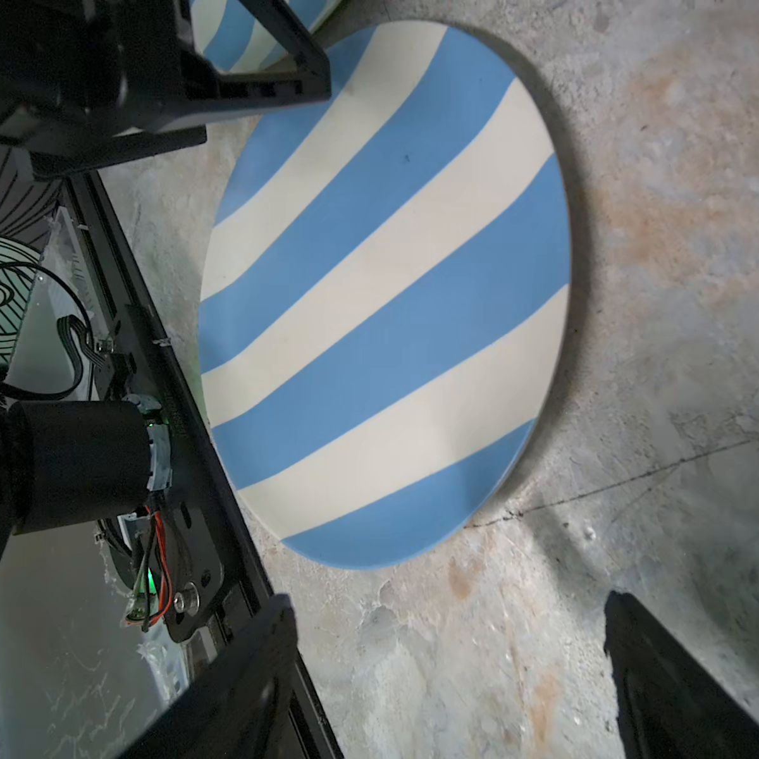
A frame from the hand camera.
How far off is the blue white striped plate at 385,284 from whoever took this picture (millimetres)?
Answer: 172
